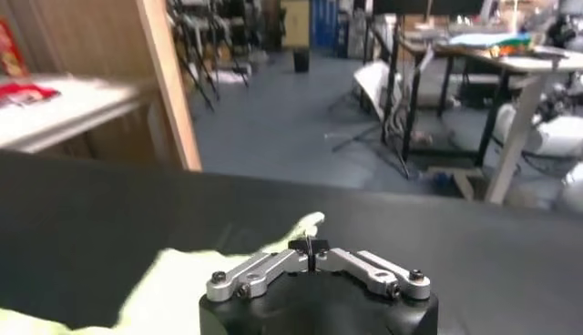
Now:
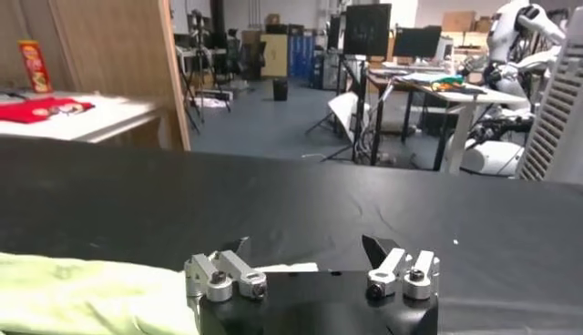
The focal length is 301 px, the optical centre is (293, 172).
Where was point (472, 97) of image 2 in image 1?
[550, 65]
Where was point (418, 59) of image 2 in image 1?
[460, 18]
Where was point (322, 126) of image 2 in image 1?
[347, 101]
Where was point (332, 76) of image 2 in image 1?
[358, 43]
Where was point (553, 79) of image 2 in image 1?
out of view
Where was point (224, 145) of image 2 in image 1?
[240, 124]
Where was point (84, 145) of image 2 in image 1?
[6, 157]
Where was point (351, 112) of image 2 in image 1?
[380, 85]
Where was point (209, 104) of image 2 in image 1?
[226, 79]
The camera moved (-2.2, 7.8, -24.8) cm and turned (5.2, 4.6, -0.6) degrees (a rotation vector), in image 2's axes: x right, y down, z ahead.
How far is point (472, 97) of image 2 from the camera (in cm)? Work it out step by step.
Match in image 1: (550, 65)
Lens distortion: small
Without the rotation = (550, 65) rotated by (-5.2, -4.6, 0.6) degrees = (506, 103)
Shift in x = 506 - 472 = 34 px
Pixels from centre = 506 - 293 = 213 px
Depth = (focal length × move right - pixels from centre × move ahead) / shift = (301 × (-2.2) - 213 × (-24.8)) / 34 = (-662.2 - (-5282.4)) / 34 = 4620.2 / 34 = 135.9 cm
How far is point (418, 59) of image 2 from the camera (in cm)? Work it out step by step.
Match in image 1: (460, 18)
Lens distortion: small
Without the rotation = (460, 18) rotated by (-5.2, -4.6, 0.6) degrees = (425, 58)
Shift in x = 425 - 418 = 7 px, too small to triangulate
Depth by eye ≈ 373.7 cm
